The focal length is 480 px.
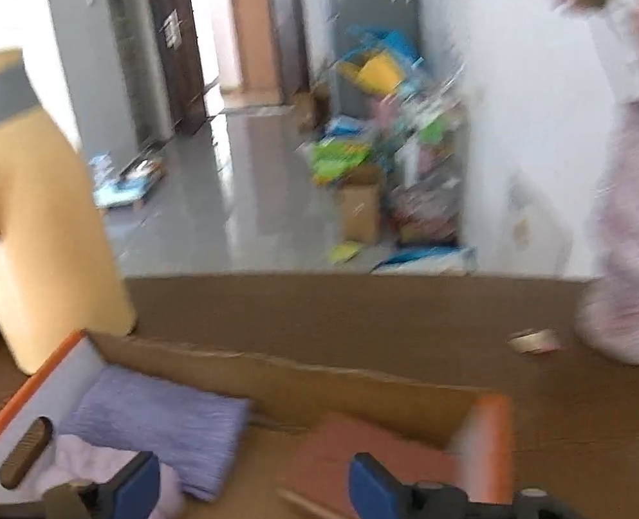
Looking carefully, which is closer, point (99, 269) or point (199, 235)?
point (99, 269)

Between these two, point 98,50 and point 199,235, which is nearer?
point 199,235

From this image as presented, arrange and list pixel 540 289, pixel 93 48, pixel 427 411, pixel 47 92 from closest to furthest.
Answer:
pixel 427 411 → pixel 540 289 → pixel 47 92 → pixel 93 48

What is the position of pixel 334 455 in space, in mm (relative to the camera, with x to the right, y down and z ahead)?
(12, 126, 292)

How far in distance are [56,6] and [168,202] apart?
1415mm

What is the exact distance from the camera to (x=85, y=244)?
1.252ft

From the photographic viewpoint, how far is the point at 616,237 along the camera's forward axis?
38.3 centimetres

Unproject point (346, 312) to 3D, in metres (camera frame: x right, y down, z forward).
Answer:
(0.027, 0.053, 0.475)

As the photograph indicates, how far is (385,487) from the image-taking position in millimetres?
97

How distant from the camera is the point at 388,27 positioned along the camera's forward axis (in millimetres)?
2574

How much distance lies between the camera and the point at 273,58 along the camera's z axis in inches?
173.33

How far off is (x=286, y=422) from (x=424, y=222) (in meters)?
1.80

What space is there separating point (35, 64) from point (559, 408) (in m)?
2.82

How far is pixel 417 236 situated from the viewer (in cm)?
208.2

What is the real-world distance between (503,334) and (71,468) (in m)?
0.40

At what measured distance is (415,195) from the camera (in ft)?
6.57

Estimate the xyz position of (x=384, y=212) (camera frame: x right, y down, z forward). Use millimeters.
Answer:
(298, -219, 2182)

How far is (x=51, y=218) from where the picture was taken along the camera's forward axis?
0.35 m

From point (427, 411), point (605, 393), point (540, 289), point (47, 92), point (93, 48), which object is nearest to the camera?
point (427, 411)

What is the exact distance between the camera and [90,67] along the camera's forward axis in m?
2.56

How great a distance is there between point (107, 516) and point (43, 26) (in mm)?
2803

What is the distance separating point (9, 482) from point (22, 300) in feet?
0.55

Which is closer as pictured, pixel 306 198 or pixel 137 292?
pixel 137 292
